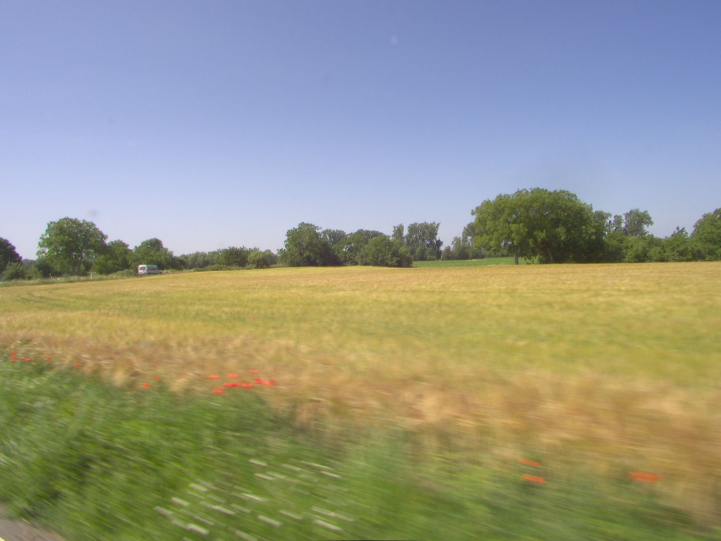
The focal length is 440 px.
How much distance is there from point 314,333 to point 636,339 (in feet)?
20.5

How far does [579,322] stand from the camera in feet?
32.2

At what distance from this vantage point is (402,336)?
9.60m

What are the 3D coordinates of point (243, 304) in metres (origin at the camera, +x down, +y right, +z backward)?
(1.33, -4.82, -18.19)

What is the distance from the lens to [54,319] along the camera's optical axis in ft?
42.3

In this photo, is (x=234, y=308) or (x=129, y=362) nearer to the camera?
(x=129, y=362)

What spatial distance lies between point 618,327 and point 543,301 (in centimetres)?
516

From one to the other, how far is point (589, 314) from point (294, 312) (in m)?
8.63

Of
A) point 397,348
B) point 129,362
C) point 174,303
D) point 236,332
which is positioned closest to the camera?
point 129,362

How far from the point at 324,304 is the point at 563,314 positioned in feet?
27.7

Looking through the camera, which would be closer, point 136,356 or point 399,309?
point 136,356

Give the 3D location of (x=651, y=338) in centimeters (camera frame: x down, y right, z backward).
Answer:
(118, 524, -787)

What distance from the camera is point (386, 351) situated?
7608 mm

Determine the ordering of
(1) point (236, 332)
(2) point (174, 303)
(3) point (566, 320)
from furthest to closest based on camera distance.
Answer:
(2) point (174, 303) → (3) point (566, 320) → (1) point (236, 332)

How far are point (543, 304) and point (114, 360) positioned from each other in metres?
11.6

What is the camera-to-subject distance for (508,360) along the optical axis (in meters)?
6.48

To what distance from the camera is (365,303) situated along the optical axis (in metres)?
16.4

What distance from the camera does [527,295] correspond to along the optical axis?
16615mm

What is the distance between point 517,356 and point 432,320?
4377 mm

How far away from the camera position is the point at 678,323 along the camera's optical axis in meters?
9.33

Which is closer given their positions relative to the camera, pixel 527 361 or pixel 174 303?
pixel 527 361

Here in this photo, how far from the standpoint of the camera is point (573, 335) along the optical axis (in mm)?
8529

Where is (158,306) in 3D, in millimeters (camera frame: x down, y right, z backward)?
(1439, -8414, -18526)
